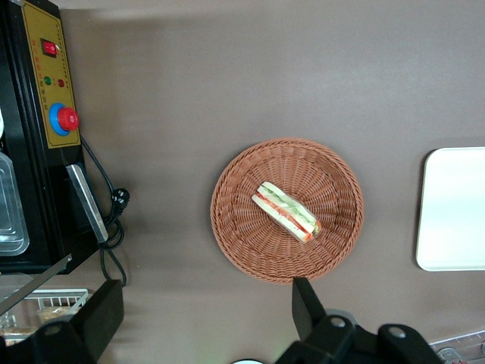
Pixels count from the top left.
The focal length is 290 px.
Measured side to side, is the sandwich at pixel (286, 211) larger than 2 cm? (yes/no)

Yes.

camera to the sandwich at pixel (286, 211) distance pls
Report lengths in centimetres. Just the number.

52.6

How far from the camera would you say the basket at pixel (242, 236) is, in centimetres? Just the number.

62.2

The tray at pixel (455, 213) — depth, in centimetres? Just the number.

60.7

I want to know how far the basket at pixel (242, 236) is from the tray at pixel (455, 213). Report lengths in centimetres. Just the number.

44.4

